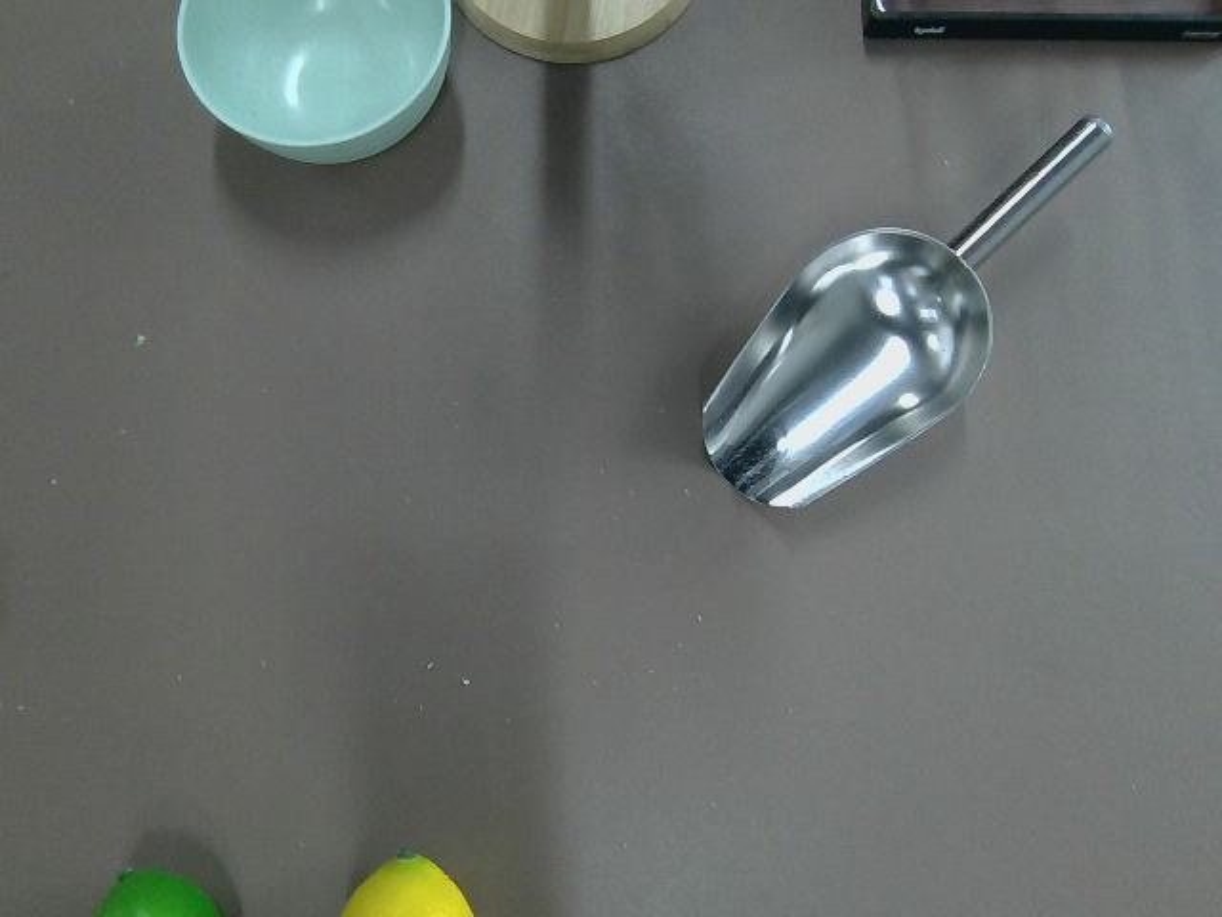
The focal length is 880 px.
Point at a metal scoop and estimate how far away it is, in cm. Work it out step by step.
Pixel: (867, 352)
Opposite edges: (865, 231), (974, 383)
Size in pixels = sqrt((974 - 865)^2 + (383 - 231)^2) = 187 px
Physical size ≈ 9.0 cm
Distance from the camera = focal length * physical size / size in pixels = 880 * 9.0 / 187 = 42.4 cm
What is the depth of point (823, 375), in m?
0.422
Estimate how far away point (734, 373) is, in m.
0.431
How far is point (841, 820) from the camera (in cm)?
41.8
